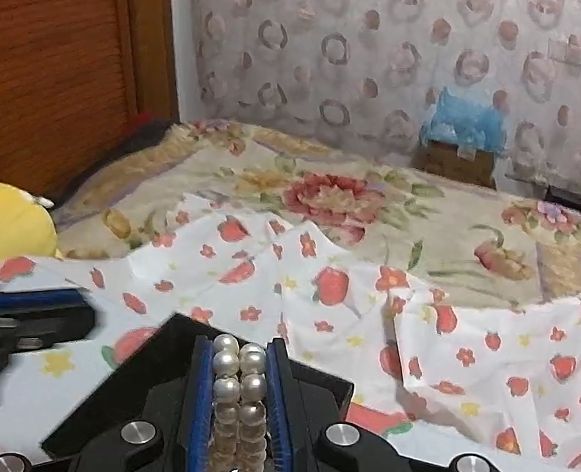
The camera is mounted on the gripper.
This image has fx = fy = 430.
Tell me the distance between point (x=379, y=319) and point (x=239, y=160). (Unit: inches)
approximately 28.8 inches
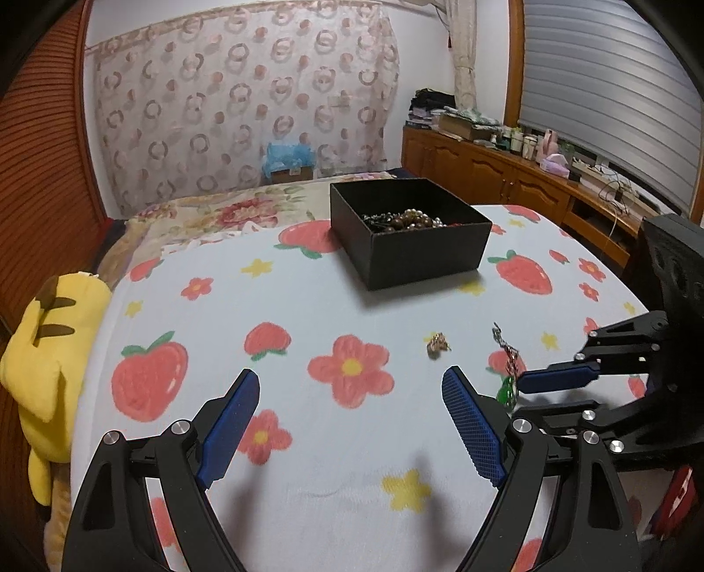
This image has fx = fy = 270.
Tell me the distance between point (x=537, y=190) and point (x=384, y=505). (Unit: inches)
approximately 59.7 inches
